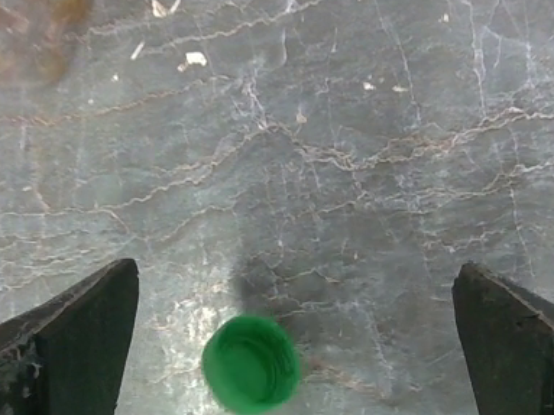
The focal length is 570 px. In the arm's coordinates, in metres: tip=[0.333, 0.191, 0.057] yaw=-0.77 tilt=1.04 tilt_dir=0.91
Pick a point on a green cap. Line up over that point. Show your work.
Green cap: pixel (252, 369)
Going straight down, the gripper lands at: (319, 279)
Offset right in the image ≈ -0.019 m
Offset up in the image ≈ -0.028 m
Image right, in the arm's axes = (cos(yaw), sin(yaw)) = (cos(-0.77), sin(-0.77)) = (0.718, -0.696)
Image up, in the arm's axes = (-sin(yaw), cos(yaw)) = (0.696, 0.718)
Move = offset right * image right + offset up * image up = -0.019 * (0.718, -0.696) + (-0.028) * (0.696, 0.718) = (-0.033, -0.007) m
New position = tip + move = (0.333, 0.191) + (-0.033, -0.007) = (0.300, 0.184) m
Length of the move = sqrt((-0.033)^2 + (-0.007)^2) = 0.034 m
Lined up before the move (within 0.02 m)? 0.034 >= 0.02, so no
